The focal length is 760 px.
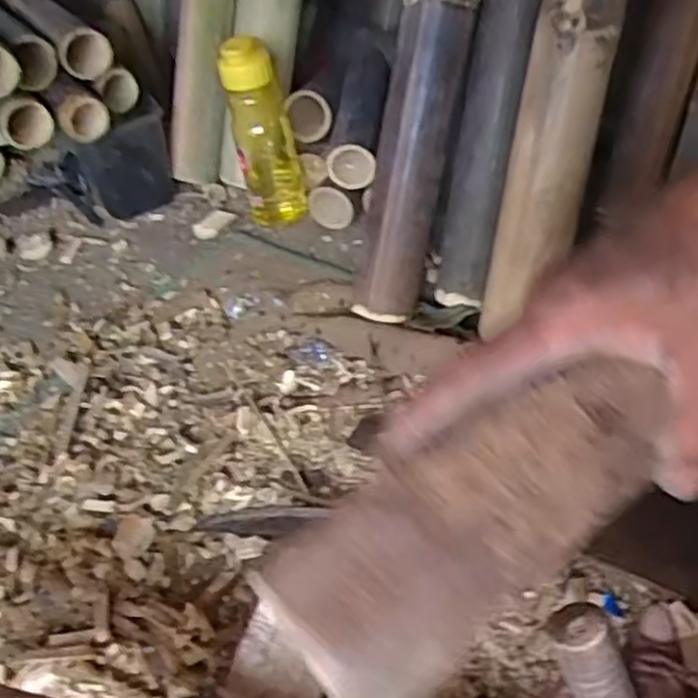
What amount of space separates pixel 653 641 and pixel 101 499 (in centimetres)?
46.0

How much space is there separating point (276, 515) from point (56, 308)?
392mm

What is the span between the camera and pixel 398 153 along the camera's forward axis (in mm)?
715

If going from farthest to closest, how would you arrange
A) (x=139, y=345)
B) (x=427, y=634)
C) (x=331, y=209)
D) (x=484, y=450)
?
(x=331, y=209), (x=139, y=345), (x=484, y=450), (x=427, y=634)

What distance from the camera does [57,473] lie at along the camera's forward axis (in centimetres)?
66.6

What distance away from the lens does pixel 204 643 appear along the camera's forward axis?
556 millimetres

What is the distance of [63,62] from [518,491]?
0.763 meters

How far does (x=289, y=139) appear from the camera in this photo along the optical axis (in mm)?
918

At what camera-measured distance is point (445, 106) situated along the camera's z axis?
2.318 ft

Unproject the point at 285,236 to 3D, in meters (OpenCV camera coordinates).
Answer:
(-0.076, -0.135, 0.923)

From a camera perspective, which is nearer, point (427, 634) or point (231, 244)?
point (427, 634)

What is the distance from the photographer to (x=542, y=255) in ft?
2.321

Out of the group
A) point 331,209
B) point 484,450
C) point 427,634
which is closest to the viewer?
point 427,634

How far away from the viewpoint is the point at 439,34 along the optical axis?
0.683m

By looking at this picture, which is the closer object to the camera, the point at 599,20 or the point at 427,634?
the point at 427,634

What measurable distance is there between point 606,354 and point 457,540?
9.2cm

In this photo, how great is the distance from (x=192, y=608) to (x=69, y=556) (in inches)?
4.55

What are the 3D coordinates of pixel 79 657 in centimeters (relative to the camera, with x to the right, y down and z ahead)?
(-19.3, 22.2, 54.7)

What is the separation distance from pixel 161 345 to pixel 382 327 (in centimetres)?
22.9

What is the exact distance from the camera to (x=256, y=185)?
36.26 inches

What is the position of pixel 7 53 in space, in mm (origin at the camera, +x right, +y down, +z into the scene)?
(-329, -284, 750)

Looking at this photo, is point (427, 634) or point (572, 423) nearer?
point (427, 634)

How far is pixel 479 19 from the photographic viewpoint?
0.679 m
